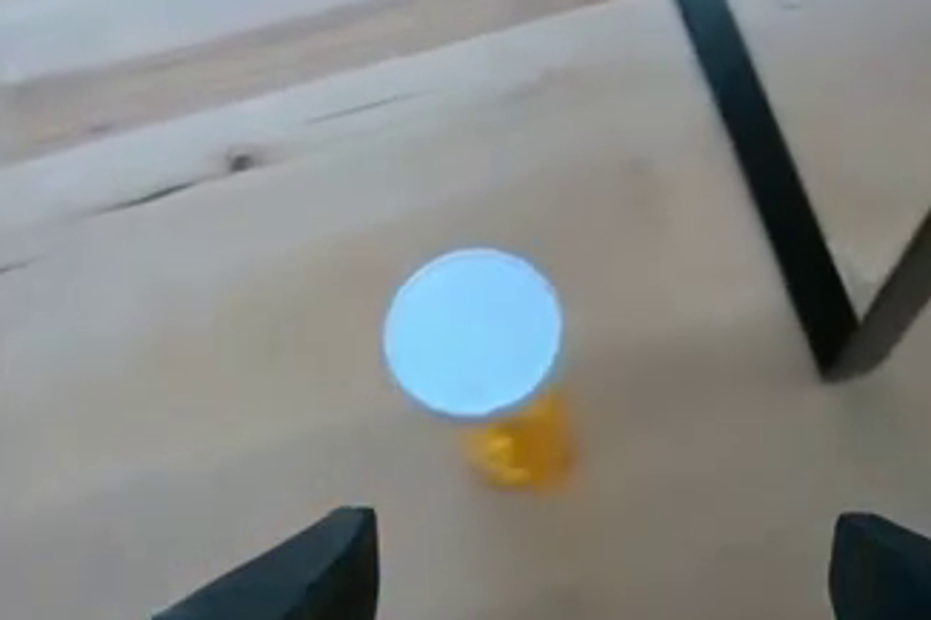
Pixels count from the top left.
> Tell me the width of the white cap in the real world.
Somewhere near 2.7 cm.
